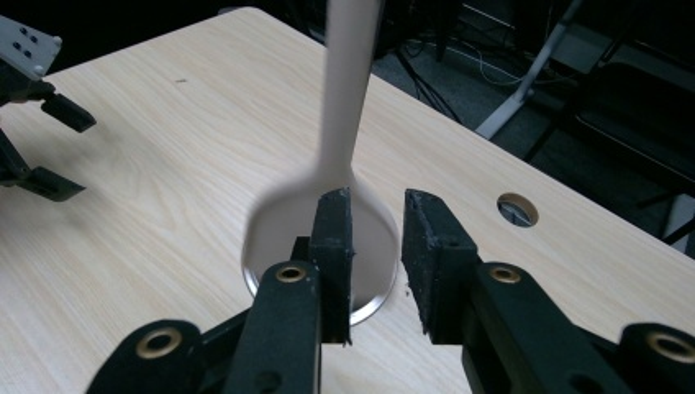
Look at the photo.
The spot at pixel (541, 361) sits 0.050 meters from the camera.
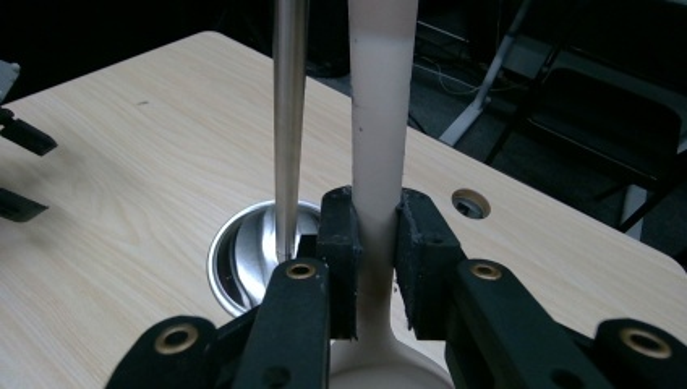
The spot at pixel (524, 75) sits 1.600 meters from the camera.
